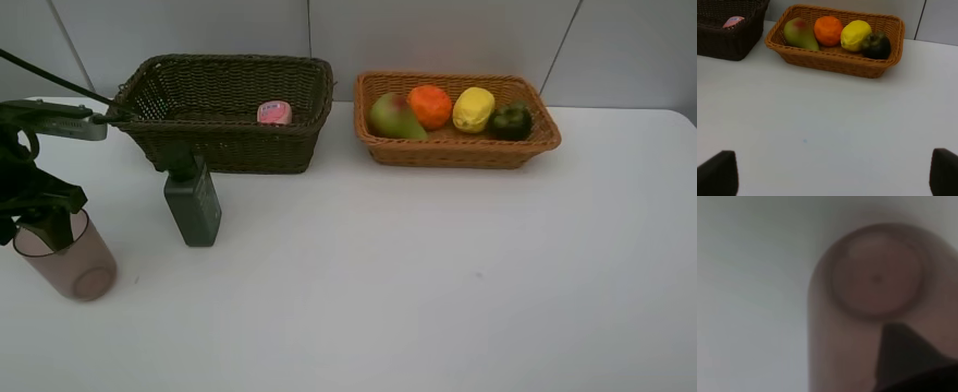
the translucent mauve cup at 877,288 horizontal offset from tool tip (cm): 4.4 right
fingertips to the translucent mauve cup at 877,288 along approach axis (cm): 6.1
